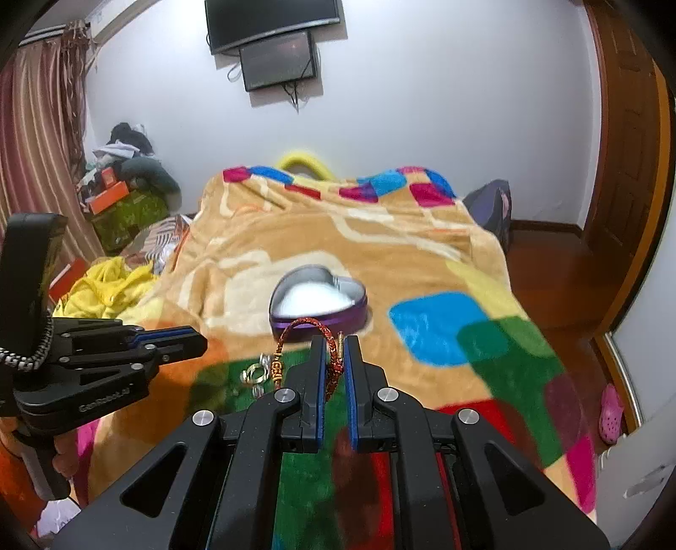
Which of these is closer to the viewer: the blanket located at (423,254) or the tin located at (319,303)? tin
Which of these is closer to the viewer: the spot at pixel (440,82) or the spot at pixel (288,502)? spot at pixel (288,502)
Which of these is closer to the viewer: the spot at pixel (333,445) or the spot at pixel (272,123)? spot at pixel (333,445)
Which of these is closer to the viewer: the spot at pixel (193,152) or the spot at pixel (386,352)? spot at pixel (386,352)
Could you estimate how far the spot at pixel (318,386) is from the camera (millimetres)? 85
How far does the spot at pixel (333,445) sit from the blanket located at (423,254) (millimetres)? 283
